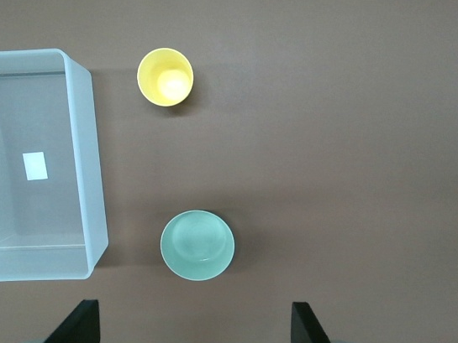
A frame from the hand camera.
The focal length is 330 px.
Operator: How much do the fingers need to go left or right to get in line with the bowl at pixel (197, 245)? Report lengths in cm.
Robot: Left by 2.7 centimeters
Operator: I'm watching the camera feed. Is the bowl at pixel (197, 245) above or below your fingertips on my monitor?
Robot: Above
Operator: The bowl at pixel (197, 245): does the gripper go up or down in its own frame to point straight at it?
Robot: Down
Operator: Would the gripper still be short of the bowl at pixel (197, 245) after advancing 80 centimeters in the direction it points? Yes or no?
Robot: No
